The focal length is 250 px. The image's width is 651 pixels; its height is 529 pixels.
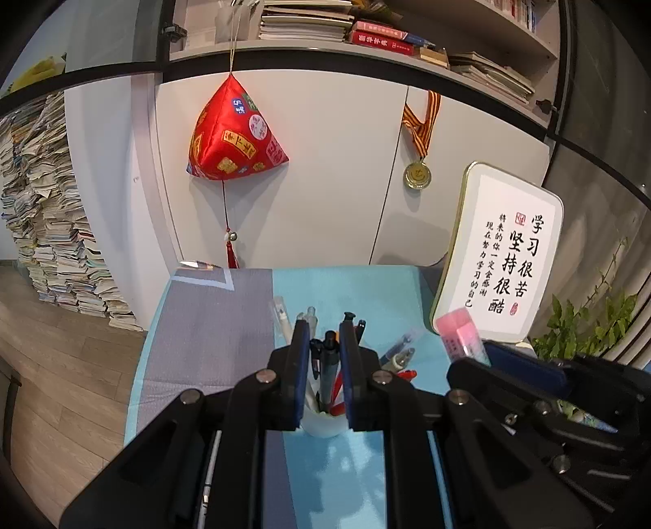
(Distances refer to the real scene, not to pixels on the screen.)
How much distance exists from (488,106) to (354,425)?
0.677 m

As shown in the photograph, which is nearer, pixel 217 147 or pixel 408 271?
pixel 217 147

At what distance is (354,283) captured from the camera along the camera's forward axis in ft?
1.254

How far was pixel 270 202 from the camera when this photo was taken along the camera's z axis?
0.534 meters

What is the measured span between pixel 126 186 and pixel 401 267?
59.0cm

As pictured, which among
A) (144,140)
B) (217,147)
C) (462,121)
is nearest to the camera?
(217,147)

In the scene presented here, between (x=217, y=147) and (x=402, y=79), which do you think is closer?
(x=217, y=147)

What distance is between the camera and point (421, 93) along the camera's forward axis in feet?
1.305

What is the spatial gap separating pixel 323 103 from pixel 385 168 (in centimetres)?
19.5

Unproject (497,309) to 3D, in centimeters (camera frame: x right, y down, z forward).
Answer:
(24.6, 6.3, 29.6)

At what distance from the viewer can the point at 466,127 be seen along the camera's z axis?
445mm

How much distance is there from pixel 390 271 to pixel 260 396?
0.370m

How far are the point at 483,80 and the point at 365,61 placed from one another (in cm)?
39.4

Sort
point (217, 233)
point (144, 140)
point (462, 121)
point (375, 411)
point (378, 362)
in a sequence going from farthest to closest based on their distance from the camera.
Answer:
1. point (217, 233)
2. point (462, 121)
3. point (144, 140)
4. point (378, 362)
5. point (375, 411)

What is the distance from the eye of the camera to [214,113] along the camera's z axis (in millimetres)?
312

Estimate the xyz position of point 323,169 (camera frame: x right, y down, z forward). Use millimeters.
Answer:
(-8, -202, 498)

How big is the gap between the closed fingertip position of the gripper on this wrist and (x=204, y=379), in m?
0.196

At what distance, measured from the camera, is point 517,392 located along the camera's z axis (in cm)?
6.5

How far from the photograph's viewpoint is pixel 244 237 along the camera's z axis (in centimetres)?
58.8

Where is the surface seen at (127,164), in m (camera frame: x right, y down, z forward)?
(-0.408, -0.208, 0.358)

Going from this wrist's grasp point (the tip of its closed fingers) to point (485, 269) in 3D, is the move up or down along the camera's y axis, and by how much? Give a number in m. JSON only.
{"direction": "up", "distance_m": 0.029}

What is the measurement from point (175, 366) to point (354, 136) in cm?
49.7

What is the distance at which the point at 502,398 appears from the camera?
6.8 centimetres

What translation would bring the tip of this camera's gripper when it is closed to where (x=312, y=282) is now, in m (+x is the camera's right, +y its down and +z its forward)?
(-0.021, -0.009, 0.246)

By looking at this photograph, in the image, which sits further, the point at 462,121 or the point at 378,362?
the point at 462,121

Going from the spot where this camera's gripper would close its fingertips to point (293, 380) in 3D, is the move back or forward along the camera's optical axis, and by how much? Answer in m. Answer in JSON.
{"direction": "back", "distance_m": 0.055}

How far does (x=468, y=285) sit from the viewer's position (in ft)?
0.965
